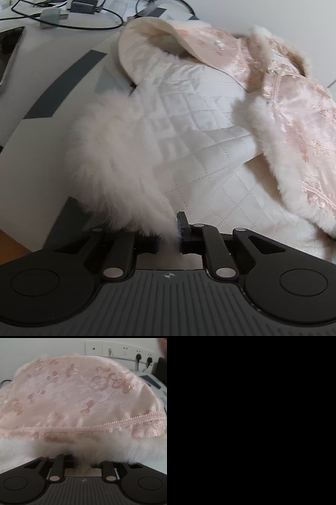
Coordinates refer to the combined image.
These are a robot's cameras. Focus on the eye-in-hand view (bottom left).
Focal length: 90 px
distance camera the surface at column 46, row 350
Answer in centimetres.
roughly 37.6 centimetres
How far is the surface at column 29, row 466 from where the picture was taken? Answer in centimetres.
roughly 6.7 centimetres
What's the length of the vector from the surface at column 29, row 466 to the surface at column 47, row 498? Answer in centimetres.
roughly 4.2 centimetres
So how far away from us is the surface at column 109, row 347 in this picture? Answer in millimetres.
roughly 374 millimetres
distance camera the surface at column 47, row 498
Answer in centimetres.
roughly 3.6 centimetres
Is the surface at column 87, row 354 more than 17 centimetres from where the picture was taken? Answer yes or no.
yes
